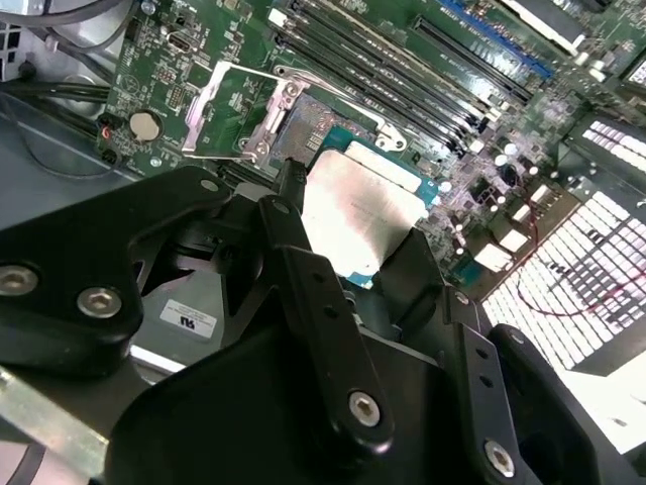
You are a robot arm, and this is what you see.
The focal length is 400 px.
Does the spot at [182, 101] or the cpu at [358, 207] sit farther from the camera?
spot at [182, 101]
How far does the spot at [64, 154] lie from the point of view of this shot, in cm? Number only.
27.7
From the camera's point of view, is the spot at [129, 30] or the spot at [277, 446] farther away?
spot at [129, 30]
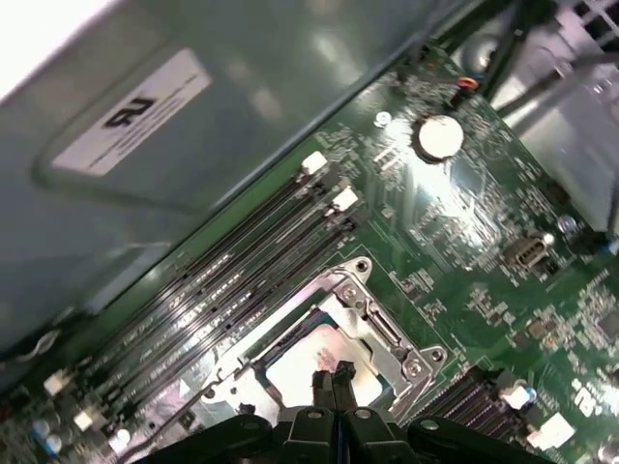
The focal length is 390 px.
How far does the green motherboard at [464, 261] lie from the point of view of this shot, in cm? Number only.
18.4
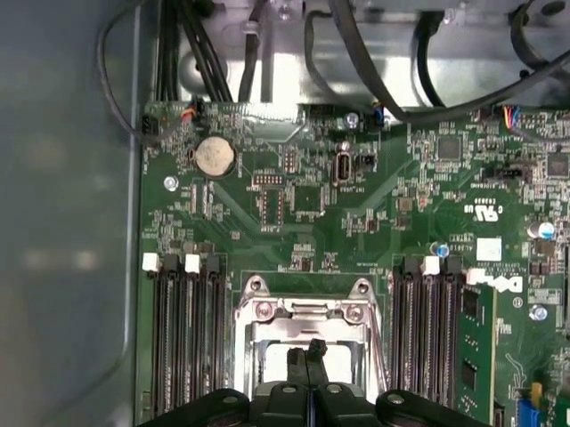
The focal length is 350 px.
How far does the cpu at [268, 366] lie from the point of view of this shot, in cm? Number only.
17.8
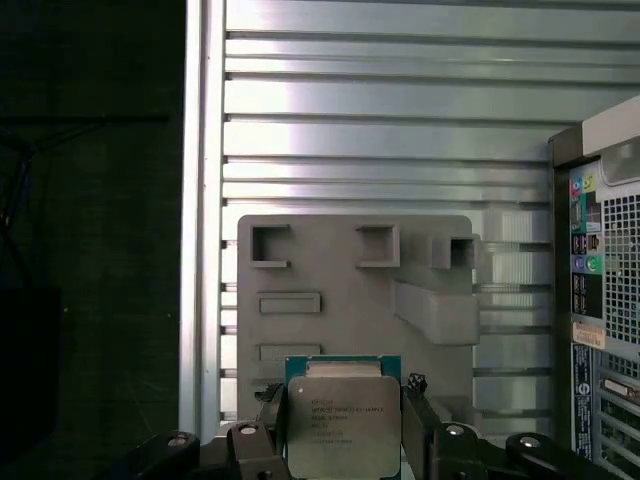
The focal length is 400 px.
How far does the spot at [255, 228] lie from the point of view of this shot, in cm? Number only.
33.5
